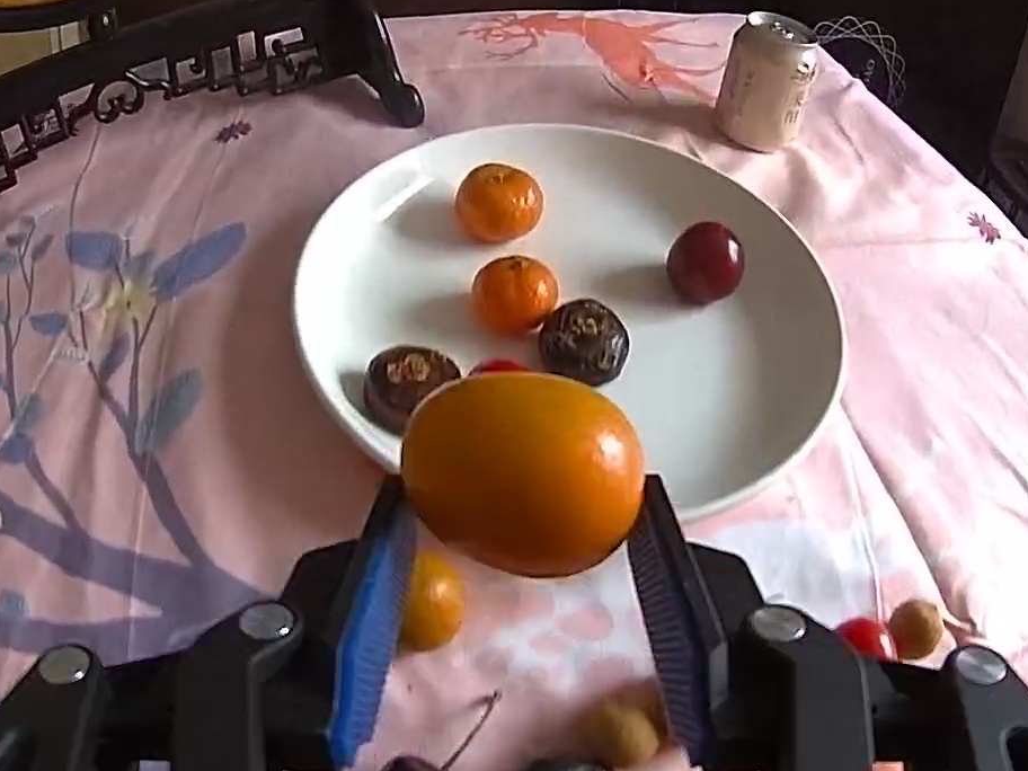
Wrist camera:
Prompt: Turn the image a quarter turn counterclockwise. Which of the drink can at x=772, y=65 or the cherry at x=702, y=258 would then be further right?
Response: the cherry

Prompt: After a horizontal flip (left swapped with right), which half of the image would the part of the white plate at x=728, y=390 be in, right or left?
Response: left

